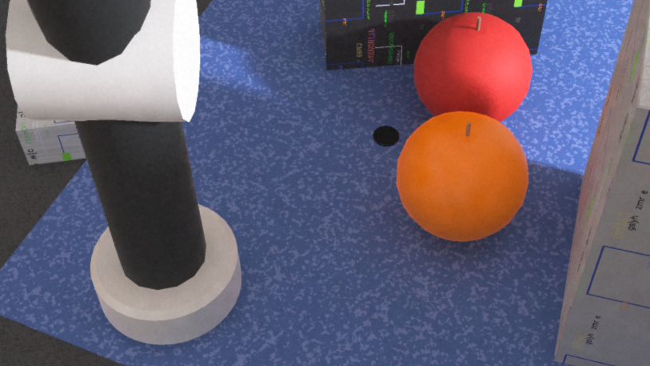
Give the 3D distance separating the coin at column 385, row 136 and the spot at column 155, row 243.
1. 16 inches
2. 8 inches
2.
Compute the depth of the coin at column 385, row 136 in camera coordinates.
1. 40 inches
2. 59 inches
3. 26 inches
3.
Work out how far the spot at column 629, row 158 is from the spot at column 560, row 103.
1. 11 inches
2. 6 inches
1.
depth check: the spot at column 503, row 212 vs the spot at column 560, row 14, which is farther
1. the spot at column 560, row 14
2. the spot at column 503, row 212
1.
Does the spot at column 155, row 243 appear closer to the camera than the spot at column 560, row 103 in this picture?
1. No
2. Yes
2.
